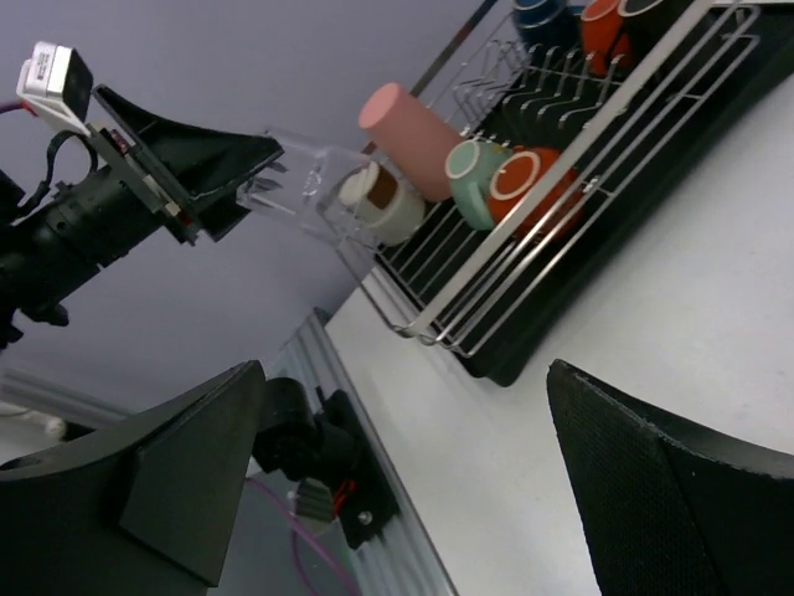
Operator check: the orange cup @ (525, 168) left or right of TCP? right
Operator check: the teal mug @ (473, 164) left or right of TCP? right
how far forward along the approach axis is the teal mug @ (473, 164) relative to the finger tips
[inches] 12.8
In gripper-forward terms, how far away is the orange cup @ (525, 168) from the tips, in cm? 27.7
